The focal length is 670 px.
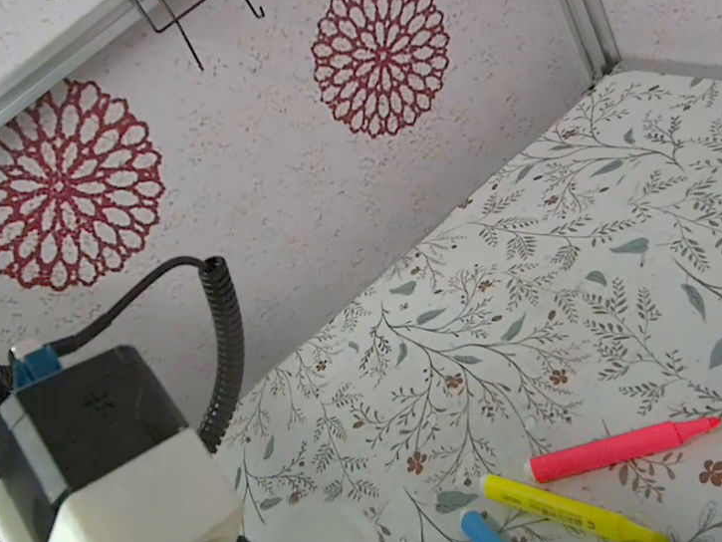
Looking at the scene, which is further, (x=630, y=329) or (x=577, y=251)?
(x=577, y=251)

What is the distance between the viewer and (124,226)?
692mm

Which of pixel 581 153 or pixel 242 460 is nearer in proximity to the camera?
pixel 242 460

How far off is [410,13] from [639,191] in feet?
1.019

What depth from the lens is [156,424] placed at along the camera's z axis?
13.8 cm

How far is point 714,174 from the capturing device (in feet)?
1.924

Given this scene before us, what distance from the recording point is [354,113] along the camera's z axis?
0.757 metres

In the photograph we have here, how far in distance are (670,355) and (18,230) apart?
59.2 cm

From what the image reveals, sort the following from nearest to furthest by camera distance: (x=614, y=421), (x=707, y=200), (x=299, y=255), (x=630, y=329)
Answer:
(x=614, y=421)
(x=630, y=329)
(x=707, y=200)
(x=299, y=255)

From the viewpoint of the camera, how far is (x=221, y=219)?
73.2 cm

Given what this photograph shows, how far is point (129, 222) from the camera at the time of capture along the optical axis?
0.692 metres

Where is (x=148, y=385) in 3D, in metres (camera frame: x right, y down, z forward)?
(-0.046, 0.023, 0.143)

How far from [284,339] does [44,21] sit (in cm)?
41.9

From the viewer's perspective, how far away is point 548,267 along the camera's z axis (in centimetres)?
61.6

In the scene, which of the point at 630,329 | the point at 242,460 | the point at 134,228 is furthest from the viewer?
the point at 134,228

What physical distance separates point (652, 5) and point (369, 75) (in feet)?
1.038

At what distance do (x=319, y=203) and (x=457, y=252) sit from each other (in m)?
0.175

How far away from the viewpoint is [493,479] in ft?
1.563

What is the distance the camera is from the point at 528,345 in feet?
1.846

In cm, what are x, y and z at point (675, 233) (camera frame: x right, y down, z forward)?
(25.6, -3.0, 56.5)

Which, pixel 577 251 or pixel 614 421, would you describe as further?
pixel 577 251

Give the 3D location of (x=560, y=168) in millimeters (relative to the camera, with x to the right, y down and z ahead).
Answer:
(205, -102, 708)

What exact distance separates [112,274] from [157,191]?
97 millimetres
